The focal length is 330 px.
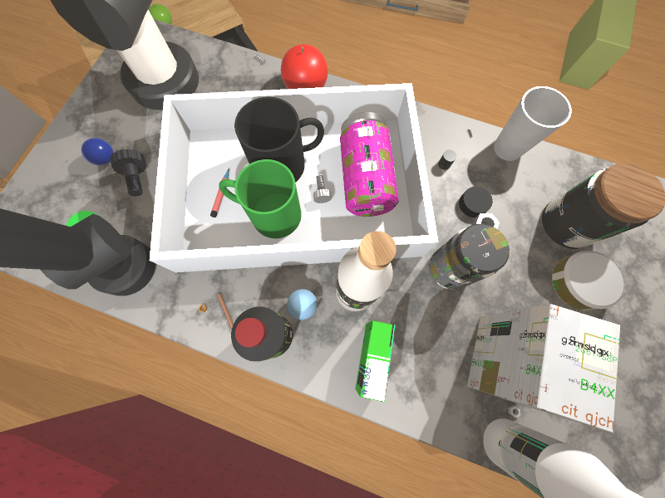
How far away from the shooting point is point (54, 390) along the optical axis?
1222mm

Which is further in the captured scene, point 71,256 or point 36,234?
point 71,256

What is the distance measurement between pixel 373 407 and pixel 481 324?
0.633 ft

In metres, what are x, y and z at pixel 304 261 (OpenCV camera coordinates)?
(-0.041, 0.018, 0.484)

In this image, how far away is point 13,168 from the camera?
1477mm

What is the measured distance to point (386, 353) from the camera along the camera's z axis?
1.298 feet

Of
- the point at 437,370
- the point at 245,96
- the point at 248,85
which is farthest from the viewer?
the point at 248,85

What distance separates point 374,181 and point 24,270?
21.27 inches

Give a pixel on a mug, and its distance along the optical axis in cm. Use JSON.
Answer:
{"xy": [267, 195], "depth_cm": 52.7}

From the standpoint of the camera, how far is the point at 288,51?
53.3 cm

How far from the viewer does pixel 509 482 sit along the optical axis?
3.795 feet

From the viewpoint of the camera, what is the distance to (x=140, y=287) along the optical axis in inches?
18.84

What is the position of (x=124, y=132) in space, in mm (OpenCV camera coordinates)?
(-359, -201, 564)

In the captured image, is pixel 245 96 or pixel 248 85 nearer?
pixel 245 96

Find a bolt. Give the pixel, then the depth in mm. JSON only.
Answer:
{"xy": [322, 192], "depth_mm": 503}

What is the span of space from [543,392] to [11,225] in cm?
49.0

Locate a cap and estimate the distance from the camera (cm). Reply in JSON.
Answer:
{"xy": [475, 202], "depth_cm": 51.4}

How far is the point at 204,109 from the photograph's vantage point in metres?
0.52

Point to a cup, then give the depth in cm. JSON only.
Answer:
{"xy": [529, 130], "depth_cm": 47.4}

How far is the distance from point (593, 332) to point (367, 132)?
0.36 metres

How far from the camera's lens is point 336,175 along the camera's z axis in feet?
1.78
